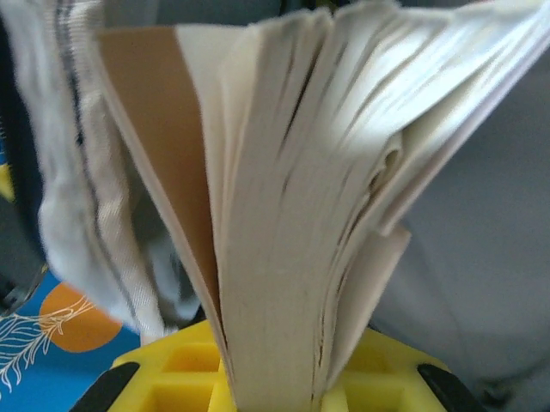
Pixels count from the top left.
From point [517, 209], how far is point [451, 252] in metres?
0.052 m.

distance camera point [81, 188]
Use metres.
0.099 m.

Find the distance between point [109, 142] and the camera. Use metres.
0.093 m.

Could you tell me how far apart point [523, 207] and point [77, 57] really are in metres?
0.239 m.

depth check: point [451, 252] beyond point [523, 207]?
Yes.

What's the camera depth reading for point [517, 209] in metres?
0.207 m.

